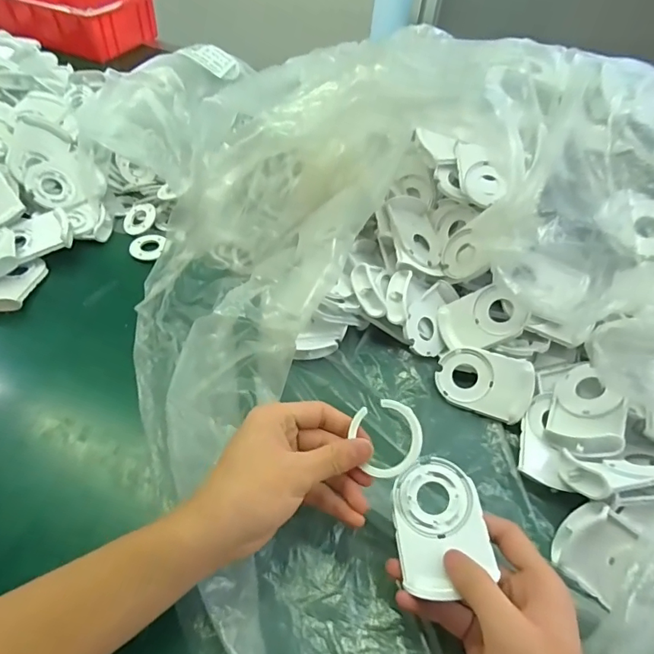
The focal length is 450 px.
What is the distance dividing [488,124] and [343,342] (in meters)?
0.231

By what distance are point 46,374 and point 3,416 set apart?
0.155ft

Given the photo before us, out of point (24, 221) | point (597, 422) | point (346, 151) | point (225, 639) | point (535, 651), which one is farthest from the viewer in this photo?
point (24, 221)

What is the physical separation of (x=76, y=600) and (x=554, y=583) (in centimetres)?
26.6

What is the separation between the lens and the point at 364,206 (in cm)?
44.9

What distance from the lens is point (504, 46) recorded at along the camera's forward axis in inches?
20.19

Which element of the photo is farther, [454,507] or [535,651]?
[454,507]

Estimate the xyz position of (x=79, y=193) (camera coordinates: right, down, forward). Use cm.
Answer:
(-30.3, -16.4, 55.7)

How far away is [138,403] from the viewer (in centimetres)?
39.6

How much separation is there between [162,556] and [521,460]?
0.287 m

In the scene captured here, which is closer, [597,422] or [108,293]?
[597,422]

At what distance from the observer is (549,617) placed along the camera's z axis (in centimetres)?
24.4

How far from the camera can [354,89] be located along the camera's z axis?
40.1 centimetres

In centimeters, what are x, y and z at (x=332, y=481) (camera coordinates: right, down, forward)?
(0.4, 10.6, 31.1)

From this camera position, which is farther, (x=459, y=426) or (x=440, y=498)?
(x=459, y=426)

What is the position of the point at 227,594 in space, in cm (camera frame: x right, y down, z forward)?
(-6.5, 17.6, 29.9)

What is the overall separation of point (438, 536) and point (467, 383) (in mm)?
172

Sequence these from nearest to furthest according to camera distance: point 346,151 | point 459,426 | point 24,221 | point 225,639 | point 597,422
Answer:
point 225,639
point 597,422
point 459,426
point 346,151
point 24,221

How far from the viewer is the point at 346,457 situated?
0.297 metres

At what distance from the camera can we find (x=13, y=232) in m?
0.505

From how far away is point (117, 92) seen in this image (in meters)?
0.552

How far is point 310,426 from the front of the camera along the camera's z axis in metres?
0.321

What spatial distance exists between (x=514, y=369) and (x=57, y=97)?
2.220 ft
